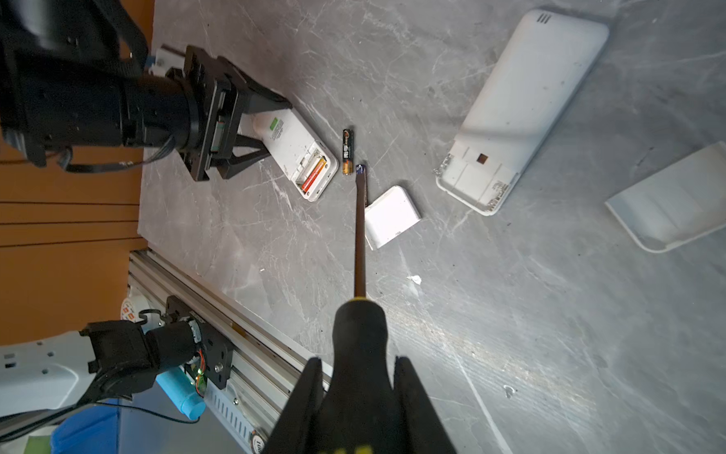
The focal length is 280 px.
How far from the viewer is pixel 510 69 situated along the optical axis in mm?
191

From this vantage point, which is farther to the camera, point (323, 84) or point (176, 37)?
point (176, 37)

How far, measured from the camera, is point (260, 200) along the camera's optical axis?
36.8cm

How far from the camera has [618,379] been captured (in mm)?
183

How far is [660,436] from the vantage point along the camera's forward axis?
175 millimetres

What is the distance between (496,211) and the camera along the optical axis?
0.209 meters

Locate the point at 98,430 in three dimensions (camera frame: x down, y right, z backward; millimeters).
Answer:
(446, -622, -655)

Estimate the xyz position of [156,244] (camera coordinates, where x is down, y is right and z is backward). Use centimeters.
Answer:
(3.2, -41.6, -54.8)

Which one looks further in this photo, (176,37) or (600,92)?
(176,37)

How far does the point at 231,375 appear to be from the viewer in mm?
420

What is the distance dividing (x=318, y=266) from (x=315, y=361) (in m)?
0.228

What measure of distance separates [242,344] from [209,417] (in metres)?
0.155

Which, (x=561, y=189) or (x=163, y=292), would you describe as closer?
(x=561, y=189)

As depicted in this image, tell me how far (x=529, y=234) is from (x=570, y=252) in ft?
0.087

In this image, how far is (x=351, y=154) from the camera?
28.2 centimetres

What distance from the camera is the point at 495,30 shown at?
8.24 inches

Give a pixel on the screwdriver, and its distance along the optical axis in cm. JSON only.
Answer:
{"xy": [360, 239], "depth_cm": 13.9}

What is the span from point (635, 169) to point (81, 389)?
547mm
